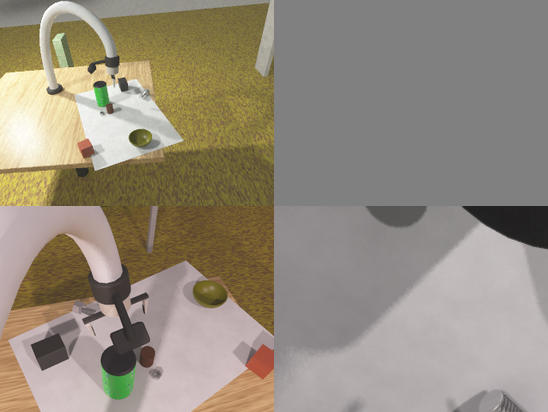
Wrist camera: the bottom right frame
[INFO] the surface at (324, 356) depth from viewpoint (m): 0.298
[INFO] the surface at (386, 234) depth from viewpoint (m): 0.232
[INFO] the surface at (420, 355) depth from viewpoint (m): 0.278
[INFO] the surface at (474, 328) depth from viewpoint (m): 0.256
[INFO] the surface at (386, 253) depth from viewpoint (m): 0.239
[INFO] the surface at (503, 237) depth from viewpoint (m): 0.217
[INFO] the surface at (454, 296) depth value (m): 0.246
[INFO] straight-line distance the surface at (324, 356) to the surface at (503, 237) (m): 0.149
